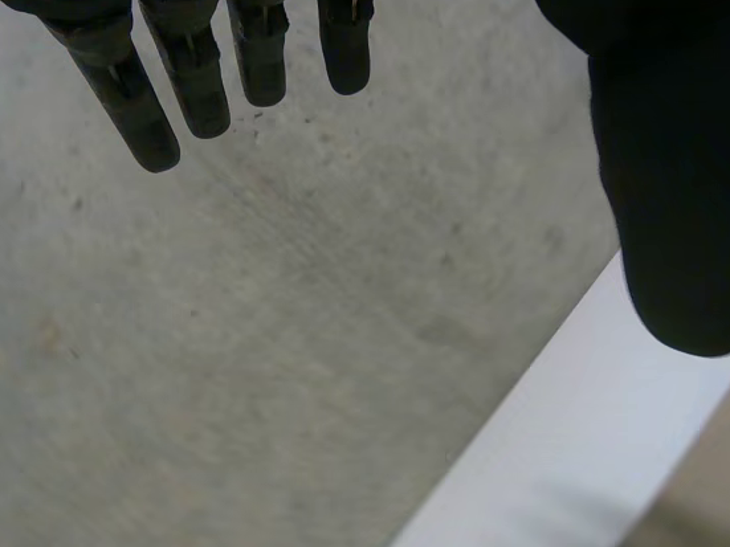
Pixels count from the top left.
Operator: Based on this photo, what's the distance between the spot at pixel <97, 392> and the spot at pixel <72, 331>? (Unit: cm) Just the number.
Robot: 6.8
Operator: For the spot at pixel <97, 392> and the spot at pixel <371, 171>, whose distance to the camera is larger?
Robot: spot at pixel <371, 171>
Operator: Guess how far the spot at pixel <419, 305> is from the lens. (Unit: cm) Just the number.
Robot: 59.0
Operator: Camera-to-spot at pixel <424, 272> range? (Unit: cm) Just the number.
Robot: 59.9
Operator: Depth estimate for the spot at pixel <24, 49>, please. (Unit: cm) Just the number.
Robot: 57.6
Operator: For my depth test, please say which of the spot at pixel <72, 331> and the spot at pixel <400, 106> is the farther object.
Robot: spot at pixel <400, 106>
